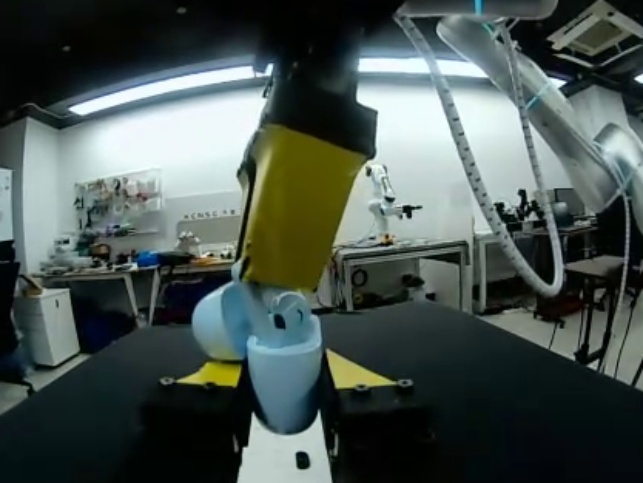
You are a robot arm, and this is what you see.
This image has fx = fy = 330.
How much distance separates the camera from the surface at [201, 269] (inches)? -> about 97.2in
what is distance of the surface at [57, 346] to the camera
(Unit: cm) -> about 190.2cm
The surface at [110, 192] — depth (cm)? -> about 293.3cm
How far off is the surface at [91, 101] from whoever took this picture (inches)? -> about 94.4in
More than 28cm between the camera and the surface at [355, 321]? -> yep
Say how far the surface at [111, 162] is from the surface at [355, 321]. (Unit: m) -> about 3.458m
